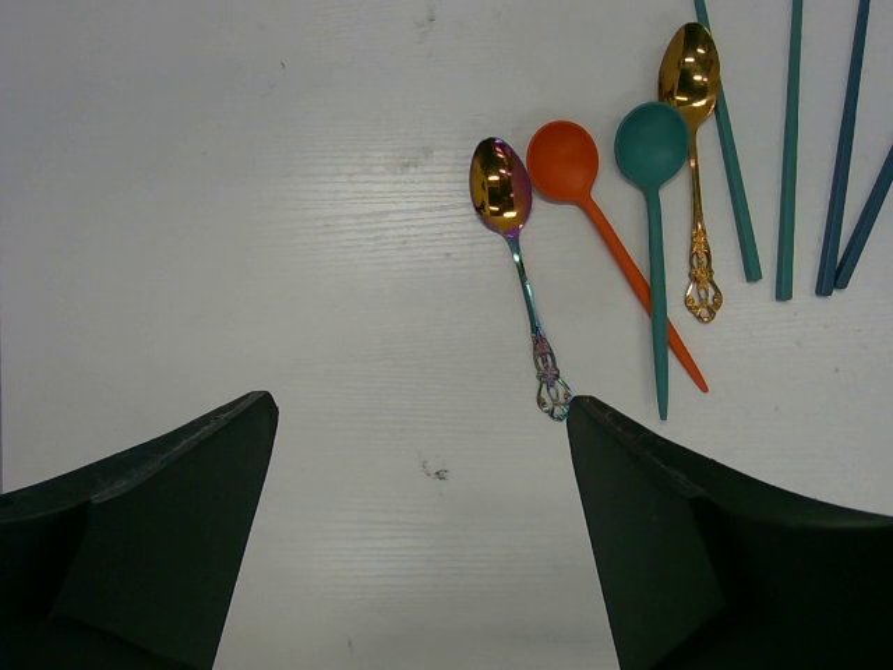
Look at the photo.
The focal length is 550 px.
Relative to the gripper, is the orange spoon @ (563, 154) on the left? No
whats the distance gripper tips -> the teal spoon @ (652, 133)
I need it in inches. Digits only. 9.3
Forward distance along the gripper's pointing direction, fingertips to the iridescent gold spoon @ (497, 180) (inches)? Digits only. 7.0
